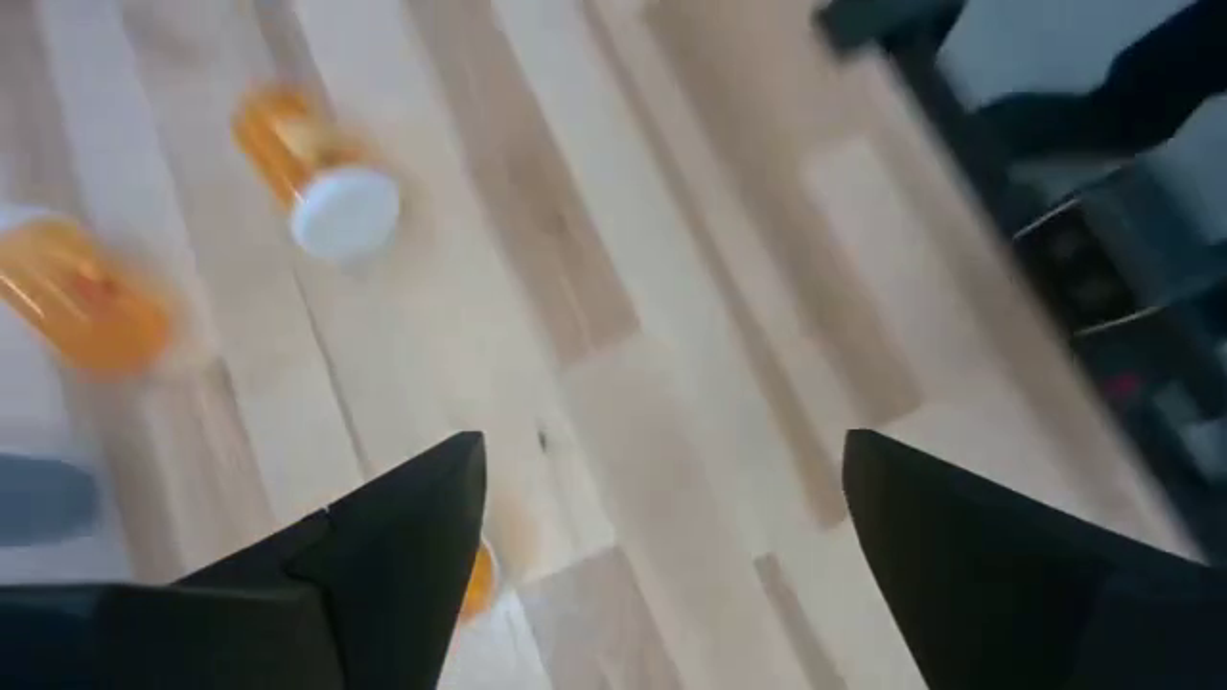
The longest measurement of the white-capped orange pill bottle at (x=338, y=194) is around 83 mm.
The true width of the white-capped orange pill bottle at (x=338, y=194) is 40 mm.
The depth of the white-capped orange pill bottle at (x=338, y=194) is 258 mm.
